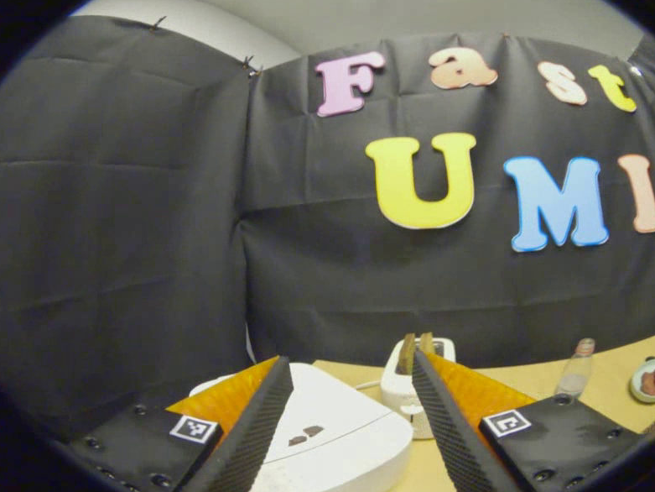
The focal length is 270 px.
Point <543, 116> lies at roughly 50.8 cm from the camera.
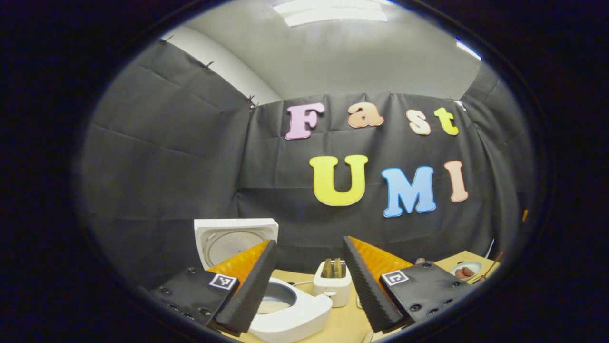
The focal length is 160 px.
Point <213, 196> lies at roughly 78.1 cm from the camera.
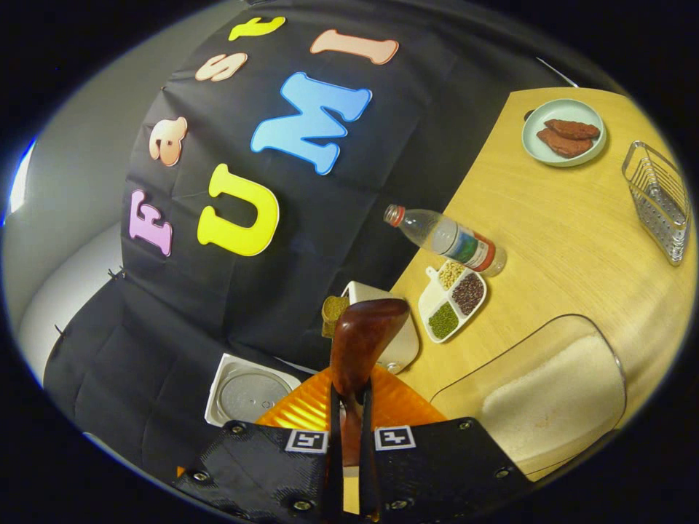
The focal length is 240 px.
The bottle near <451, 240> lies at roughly 31.8 cm from the camera.
